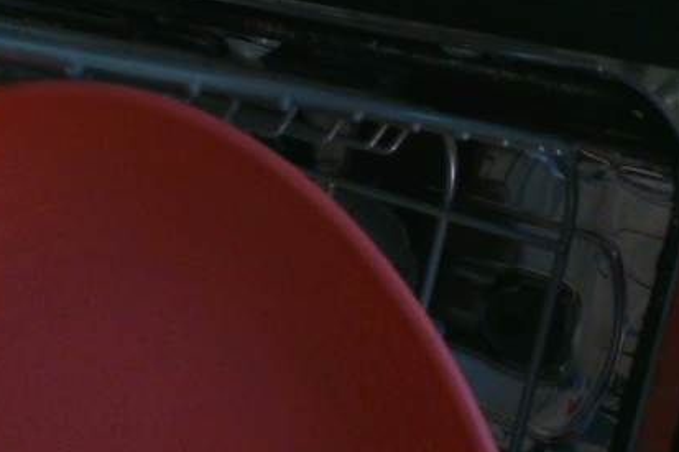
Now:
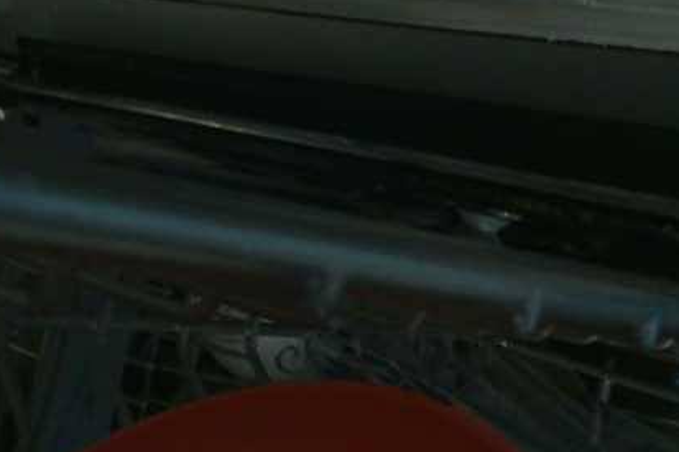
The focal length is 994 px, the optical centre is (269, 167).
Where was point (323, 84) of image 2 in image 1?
out of view
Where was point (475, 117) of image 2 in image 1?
out of view
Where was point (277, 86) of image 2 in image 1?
out of view
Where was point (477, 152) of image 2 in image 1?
out of view
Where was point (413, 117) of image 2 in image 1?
out of view
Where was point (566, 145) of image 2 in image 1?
out of view
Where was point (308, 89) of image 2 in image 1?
out of view
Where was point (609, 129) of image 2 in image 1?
out of view
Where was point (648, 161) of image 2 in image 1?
out of view
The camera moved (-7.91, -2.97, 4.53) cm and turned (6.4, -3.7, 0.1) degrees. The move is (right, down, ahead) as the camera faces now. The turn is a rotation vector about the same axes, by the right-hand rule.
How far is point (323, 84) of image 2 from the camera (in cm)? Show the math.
In image 1: out of view, so can't triangulate
Depth by eye ~ 46.4 cm
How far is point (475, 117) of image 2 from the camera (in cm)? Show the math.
In image 1: out of view, so can't triangulate
Depth by eye ~ 41.1 cm
